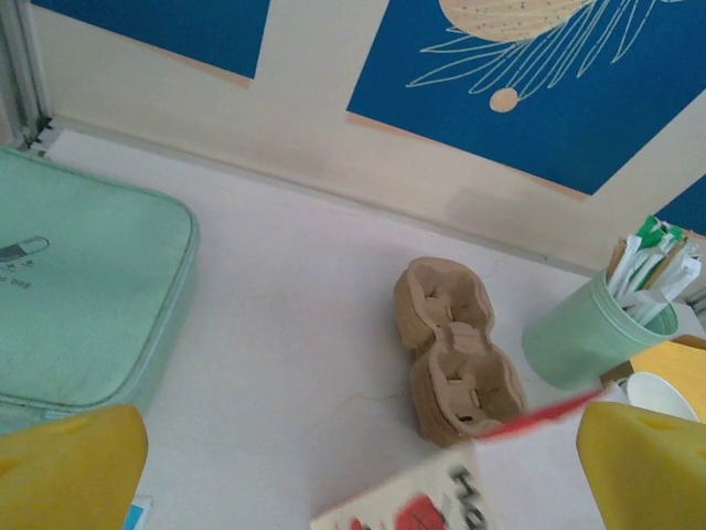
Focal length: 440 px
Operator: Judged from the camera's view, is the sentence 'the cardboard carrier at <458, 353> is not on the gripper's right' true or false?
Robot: false
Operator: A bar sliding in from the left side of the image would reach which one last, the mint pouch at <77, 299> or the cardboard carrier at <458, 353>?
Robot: the cardboard carrier
